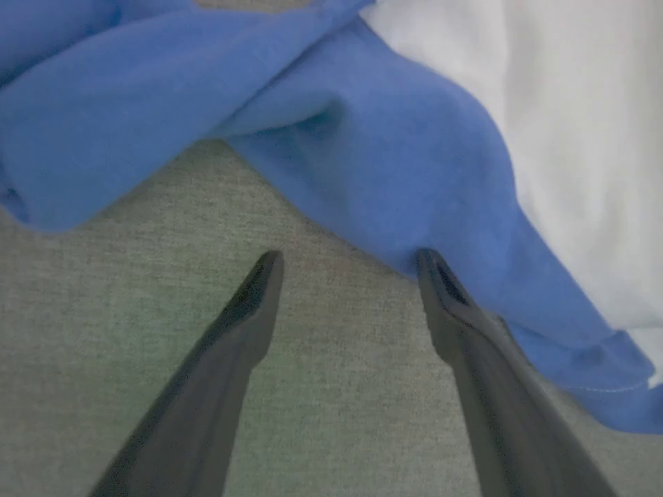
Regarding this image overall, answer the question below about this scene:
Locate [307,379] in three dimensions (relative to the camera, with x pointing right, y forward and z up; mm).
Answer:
(-9, 126, -48)

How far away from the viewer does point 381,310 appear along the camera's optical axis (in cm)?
12.6

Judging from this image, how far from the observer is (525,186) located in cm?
12.5

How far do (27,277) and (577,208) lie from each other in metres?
0.20

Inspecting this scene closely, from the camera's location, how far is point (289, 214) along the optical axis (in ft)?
0.39

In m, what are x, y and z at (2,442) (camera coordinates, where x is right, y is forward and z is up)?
(-0.117, 0.117, -0.070)

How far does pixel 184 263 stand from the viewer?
0.379 feet

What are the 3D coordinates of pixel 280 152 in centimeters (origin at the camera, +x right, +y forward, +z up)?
(-1.6, 10.9, 3.1)

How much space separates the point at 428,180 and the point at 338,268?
0.04 m

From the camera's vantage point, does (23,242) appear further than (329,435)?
No

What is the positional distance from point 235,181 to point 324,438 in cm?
10.2

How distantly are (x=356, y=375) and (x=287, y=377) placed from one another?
2.5cm

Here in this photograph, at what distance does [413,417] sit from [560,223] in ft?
0.31

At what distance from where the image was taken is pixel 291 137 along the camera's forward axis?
106 mm

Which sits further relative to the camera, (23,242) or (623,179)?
(623,179)

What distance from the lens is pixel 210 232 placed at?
0.379 ft

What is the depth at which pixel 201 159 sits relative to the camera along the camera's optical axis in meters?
0.11

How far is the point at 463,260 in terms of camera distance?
12.0 centimetres

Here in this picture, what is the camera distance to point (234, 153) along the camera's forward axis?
113 mm

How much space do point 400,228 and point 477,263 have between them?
32 millimetres
